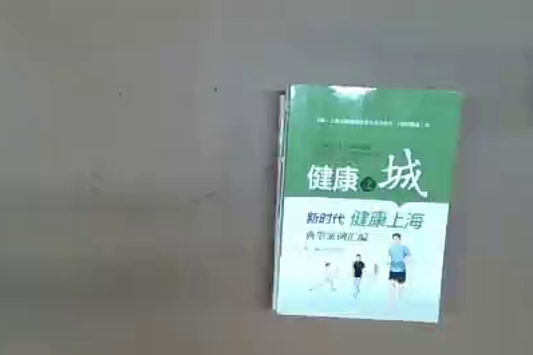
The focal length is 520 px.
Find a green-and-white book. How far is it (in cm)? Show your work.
Location: (367, 202)
Endpoints: (359, 318), (371, 89)
Apparent span = sqrt((371 - 359)^2 + (318 - 89)^2) = 229 px
True span: about 23.8 cm
Depth = focal length * true span / apparent span = 520 * 23.8 / 229 = 54.0 cm
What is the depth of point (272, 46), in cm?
55.4
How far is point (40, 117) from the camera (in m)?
0.564
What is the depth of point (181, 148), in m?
0.568
